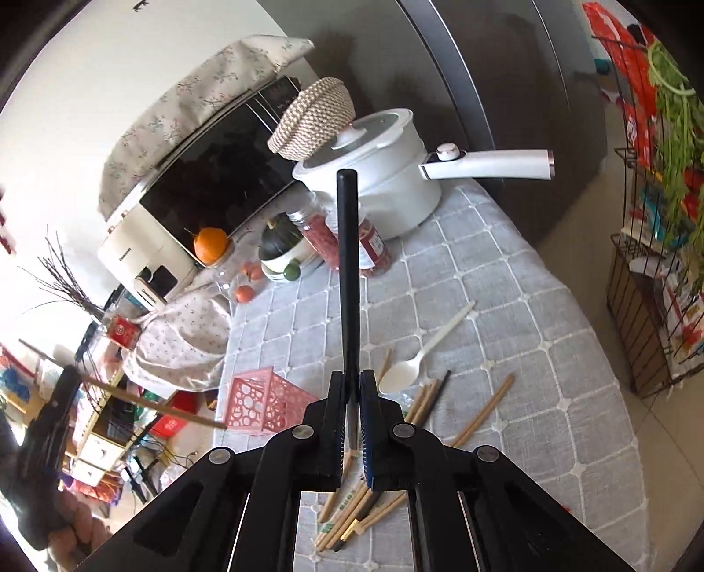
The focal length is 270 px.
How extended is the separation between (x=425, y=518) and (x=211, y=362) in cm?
84.0

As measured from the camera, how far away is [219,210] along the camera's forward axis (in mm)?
551

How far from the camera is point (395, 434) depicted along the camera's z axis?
7.9cm

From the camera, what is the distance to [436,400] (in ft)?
0.906

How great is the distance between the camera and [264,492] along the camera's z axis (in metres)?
0.054

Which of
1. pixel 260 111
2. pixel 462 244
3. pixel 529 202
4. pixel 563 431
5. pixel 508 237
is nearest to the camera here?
pixel 563 431

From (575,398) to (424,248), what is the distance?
310 mm

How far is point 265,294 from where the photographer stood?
575 mm

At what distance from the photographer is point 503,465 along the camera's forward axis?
6.2 cm

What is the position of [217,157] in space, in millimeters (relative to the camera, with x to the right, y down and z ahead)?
(-304, -338, 479)

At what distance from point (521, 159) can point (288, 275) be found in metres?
0.412

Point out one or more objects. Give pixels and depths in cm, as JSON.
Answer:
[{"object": "black chopstick", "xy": [347, 281], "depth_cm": 9.1}]

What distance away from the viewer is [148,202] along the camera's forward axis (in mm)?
449

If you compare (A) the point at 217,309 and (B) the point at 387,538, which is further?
(A) the point at 217,309

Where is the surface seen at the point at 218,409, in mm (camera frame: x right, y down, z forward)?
(-261, 192, 449)

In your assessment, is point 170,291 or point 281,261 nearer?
point 281,261

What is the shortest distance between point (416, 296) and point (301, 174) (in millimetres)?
267

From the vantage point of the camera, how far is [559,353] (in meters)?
0.224
